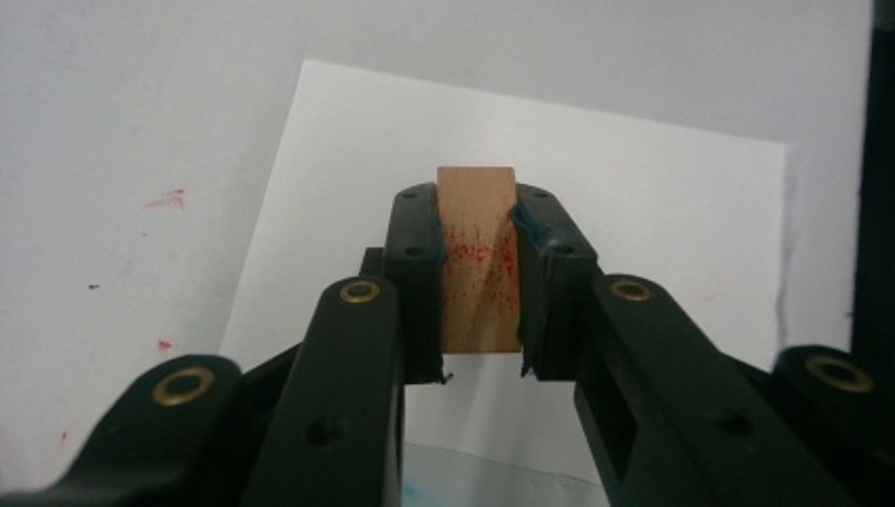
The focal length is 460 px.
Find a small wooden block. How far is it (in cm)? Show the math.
Position in the image: (475, 189)
Opposite edges: (476, 166), (481, 352)
Span in pixels = √((481 − 476)² + (352 − 166)²) = 186 px
True span ≈ 4.0 cm
Depth = focal length × true span / span in pixels = 460 × 4.0 / 186 = 9.9 cm
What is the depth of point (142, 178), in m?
0.14
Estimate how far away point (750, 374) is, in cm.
6.9
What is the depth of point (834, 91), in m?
0.14
